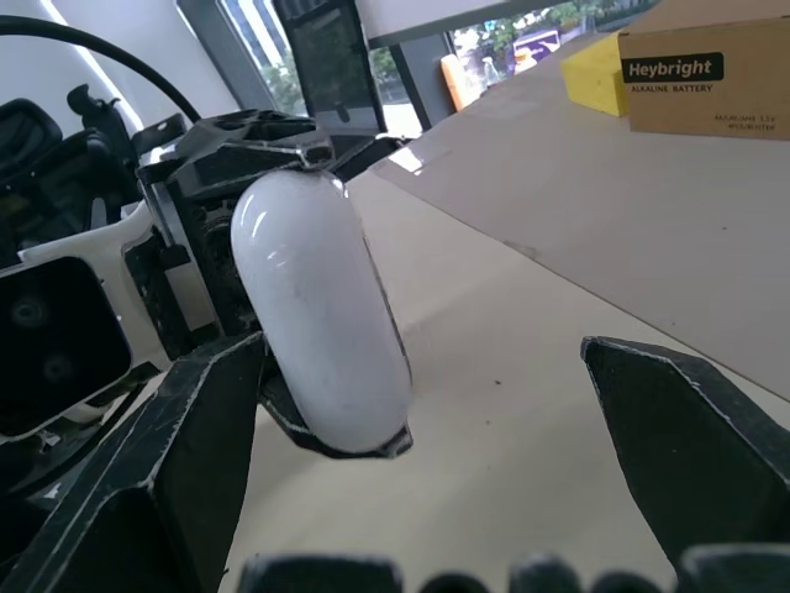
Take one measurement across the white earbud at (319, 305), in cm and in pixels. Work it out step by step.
True size ≈ 5.8 cm
Endpoints: (274, 172), (368, 450)
Apparent size = √((368 − 274)² + (450 − 172)²) = 293 px
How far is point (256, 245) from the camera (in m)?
0.09
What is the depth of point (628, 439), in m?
0.09
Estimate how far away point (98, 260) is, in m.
0.14
